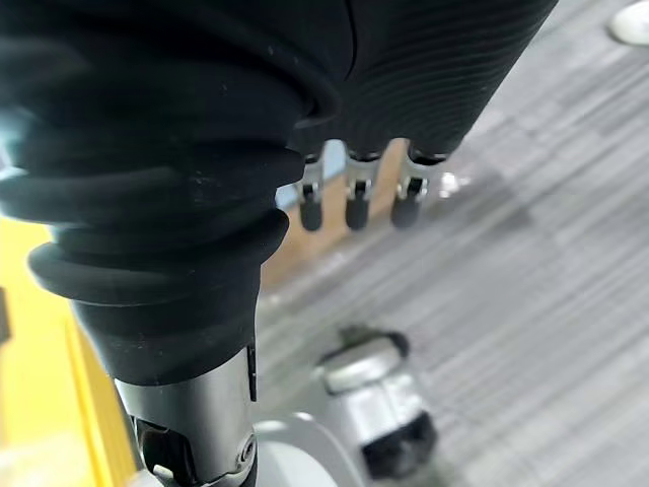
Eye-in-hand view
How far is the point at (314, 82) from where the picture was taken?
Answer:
2.4 in
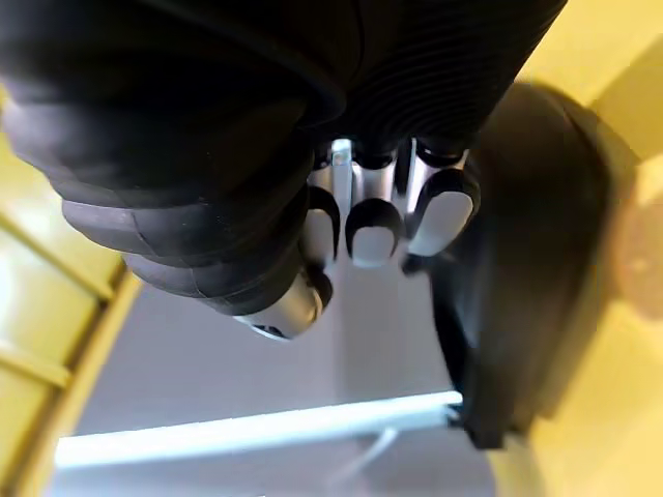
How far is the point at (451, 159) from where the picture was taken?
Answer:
3.9 in
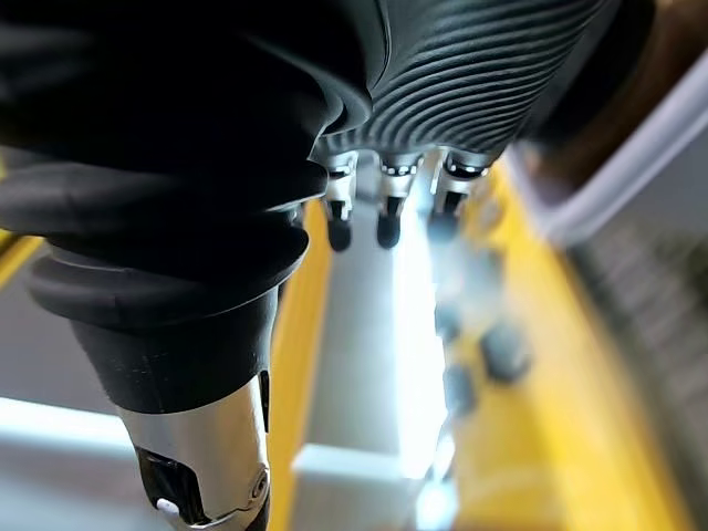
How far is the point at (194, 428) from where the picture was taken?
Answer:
2.9 in
